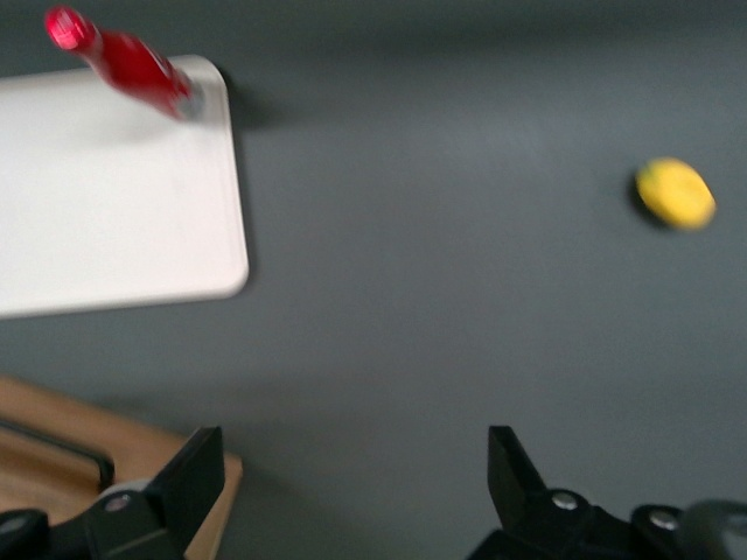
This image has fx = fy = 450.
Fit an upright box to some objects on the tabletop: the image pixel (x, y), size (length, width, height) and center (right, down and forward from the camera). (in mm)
yellow lemon: [669, 188], [91, 57, 41], [334, -94, 500] mm

